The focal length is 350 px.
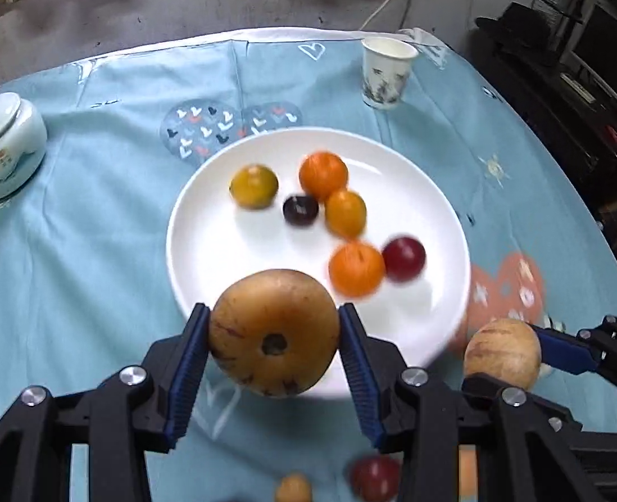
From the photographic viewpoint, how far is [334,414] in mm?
234

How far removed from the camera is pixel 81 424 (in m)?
0.061

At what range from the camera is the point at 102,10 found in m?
0.655

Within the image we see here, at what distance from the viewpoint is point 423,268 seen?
274 mm

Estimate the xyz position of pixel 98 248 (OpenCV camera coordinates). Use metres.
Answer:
(-0.189, 0.001, 0.272)

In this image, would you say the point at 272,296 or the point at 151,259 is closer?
the point at 272,296

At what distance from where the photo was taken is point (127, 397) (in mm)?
67

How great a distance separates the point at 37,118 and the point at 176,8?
70.0 cm

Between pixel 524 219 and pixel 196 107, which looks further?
pixel 196 107

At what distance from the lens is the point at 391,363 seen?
3.56 inches

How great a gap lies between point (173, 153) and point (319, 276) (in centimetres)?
20.4

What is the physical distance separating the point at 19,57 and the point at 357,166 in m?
1.067

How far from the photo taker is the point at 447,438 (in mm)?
61

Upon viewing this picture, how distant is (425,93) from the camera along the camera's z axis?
45.6 cm

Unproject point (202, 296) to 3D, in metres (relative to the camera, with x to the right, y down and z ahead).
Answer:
(-0.079, 0.035, 0.248)

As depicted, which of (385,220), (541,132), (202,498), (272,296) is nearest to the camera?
(272,296)

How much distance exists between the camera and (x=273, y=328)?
0.346 feet

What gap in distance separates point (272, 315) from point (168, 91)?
15.85 inches

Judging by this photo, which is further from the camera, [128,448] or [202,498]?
[202,498]

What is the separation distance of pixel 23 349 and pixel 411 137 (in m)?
0.468

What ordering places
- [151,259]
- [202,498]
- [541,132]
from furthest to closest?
[541,132], [151,259], [202,498]

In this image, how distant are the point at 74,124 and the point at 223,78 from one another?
209 mm

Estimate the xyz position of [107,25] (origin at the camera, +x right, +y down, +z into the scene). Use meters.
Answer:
(-0.558, -0.635, 0.700)
